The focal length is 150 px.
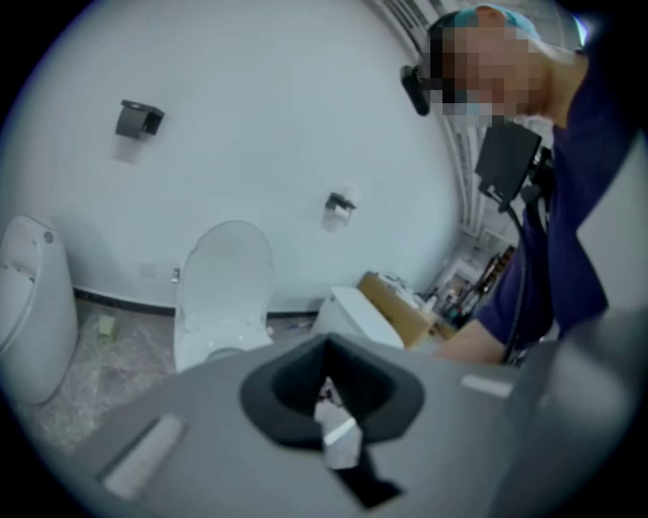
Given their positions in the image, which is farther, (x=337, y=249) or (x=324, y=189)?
(x=337, y=249)

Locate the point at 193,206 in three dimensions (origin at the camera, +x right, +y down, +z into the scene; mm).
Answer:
(-606, -242, 560)

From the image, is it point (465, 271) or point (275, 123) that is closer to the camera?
point (275, 123)

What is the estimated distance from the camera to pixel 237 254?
0.505 metres

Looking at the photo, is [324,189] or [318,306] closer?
[324,189]

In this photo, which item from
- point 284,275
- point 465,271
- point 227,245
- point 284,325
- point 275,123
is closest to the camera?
point 227,245

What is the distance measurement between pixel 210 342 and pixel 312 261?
0.811 meters

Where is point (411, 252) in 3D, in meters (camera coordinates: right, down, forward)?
(1.254, -0.094, 2.031)

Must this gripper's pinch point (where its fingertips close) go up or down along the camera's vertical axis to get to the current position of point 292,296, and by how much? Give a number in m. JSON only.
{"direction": "down", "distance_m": 0.254}

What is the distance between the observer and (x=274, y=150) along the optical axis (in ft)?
2.050

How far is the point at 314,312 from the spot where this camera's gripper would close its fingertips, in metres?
1.430

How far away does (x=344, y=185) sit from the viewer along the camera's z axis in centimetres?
93.0

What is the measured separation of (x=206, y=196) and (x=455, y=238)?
15.837 ft

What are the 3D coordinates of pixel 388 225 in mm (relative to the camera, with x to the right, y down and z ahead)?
(613, -327, 1391)

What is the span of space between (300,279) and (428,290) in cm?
462.0

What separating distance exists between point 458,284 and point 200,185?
18.919 feet

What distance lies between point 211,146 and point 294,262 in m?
0.808

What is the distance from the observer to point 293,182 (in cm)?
76.0

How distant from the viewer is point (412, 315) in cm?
120.5

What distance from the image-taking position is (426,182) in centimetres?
140.7

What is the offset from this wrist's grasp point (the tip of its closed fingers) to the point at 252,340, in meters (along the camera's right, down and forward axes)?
(-0.293, 0.270, 0.419)

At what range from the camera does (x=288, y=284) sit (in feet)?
3.636

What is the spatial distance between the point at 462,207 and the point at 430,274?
1.776 m

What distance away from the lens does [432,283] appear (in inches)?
162.31

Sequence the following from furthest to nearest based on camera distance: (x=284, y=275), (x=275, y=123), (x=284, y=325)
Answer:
(x=284, y=325), (x=284, y=275), (x=275, y=123)

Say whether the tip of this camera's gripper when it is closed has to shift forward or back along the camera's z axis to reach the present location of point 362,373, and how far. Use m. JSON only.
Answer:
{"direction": "back", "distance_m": 0.037}

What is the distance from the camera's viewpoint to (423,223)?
1.807 meters
